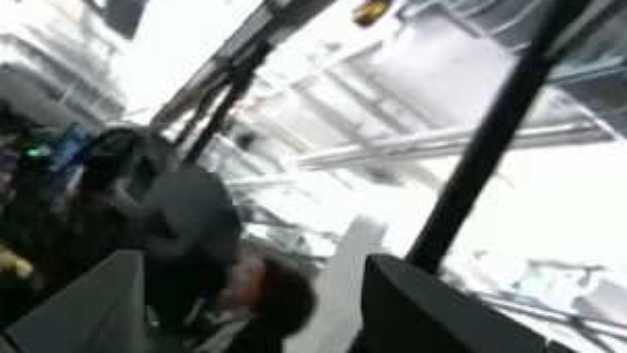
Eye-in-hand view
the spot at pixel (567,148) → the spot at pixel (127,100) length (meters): 3.24
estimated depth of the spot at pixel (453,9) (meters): 2.80
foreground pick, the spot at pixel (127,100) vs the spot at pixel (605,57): spot at pixel (605,57)
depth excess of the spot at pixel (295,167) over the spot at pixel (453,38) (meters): 1.81
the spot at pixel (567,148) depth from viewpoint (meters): 3.87
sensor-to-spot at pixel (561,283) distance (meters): 4.99
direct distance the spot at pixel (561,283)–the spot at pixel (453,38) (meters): 2.17
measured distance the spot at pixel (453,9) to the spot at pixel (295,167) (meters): 2.87
